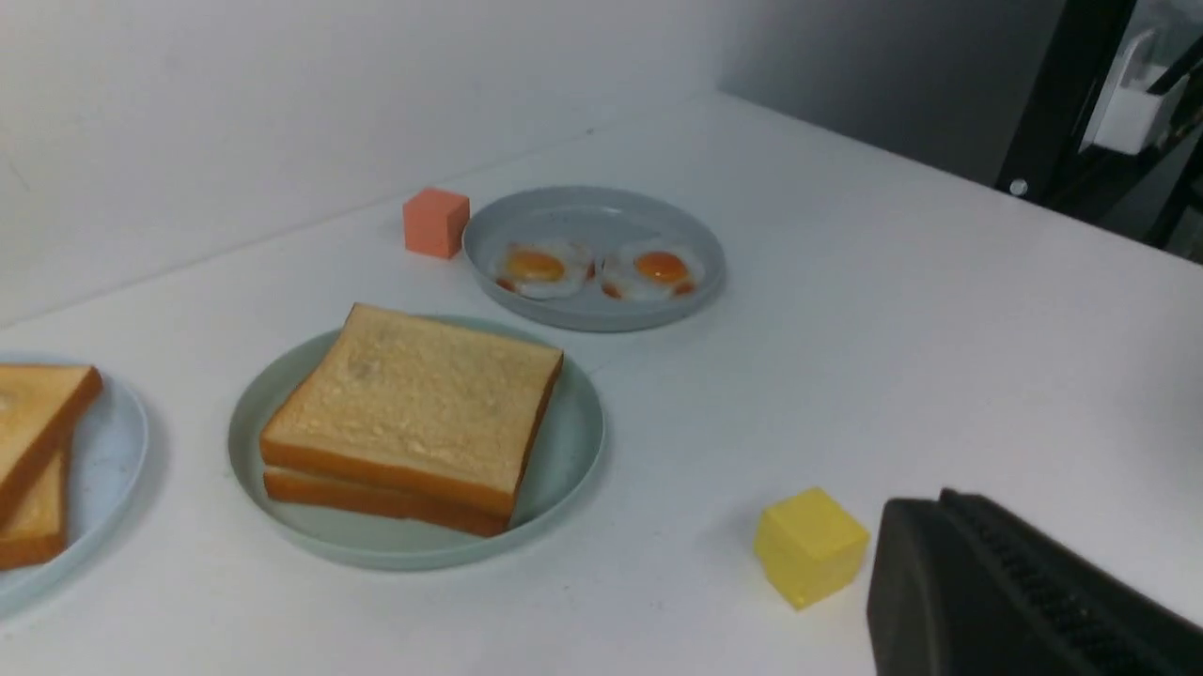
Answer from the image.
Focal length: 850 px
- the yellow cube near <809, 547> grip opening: 48 mm
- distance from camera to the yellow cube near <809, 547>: 367 mm
